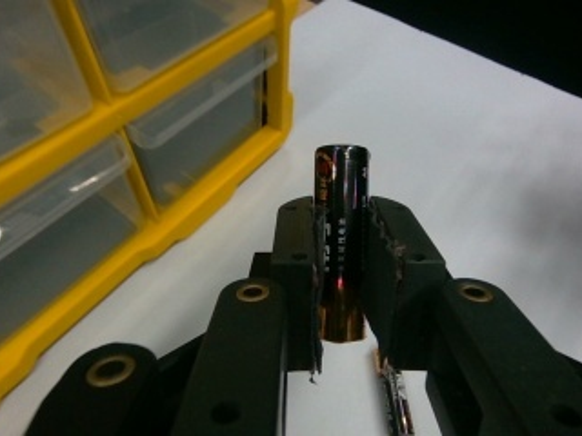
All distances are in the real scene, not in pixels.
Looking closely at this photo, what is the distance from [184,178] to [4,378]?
5.79 inches

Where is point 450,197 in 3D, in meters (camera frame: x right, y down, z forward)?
(0.131, -0.017, 0.320)

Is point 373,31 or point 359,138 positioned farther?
point 373,31

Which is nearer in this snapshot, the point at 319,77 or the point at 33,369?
the point at 33,369

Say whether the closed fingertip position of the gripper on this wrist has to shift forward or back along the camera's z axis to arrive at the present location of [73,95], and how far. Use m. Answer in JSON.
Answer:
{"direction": "forward", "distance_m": 0.058}

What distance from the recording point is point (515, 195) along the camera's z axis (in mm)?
325

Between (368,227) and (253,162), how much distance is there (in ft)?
0.734

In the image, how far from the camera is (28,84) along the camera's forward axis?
0.502ft

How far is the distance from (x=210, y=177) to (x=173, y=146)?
0.051m

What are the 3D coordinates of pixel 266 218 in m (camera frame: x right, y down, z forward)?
(-0.018, 0.001, 0.298)

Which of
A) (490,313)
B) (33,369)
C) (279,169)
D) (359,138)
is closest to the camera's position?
(490,313)

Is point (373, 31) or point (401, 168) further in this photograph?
point (373, 31)

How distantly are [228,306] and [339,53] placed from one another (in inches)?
16.33

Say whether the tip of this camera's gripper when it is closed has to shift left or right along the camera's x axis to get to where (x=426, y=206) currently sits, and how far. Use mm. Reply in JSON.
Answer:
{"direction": "right", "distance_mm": 95}

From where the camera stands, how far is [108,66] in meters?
0.174

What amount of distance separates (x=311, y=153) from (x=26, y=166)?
21.9 cm

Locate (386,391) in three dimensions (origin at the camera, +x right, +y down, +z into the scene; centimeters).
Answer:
(5.4, 9.8, 21.9)

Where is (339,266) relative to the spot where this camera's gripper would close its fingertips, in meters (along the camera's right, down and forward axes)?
(-0.002, 0.005, -0.018)

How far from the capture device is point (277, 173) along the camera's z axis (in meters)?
0.324

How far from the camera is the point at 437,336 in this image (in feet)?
0.232

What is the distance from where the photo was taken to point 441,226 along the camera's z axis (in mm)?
303

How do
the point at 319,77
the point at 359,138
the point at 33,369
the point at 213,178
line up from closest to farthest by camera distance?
1. the point at 33,369
2. the point at 213,178
3. the point at 359,138
4. the point at 319,77

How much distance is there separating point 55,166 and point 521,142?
1.228 feet

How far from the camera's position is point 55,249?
0.681 feet

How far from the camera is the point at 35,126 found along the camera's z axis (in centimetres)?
16.4

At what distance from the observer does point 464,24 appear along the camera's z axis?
1135 mm

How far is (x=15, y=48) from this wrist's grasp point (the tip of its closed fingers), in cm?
13.4
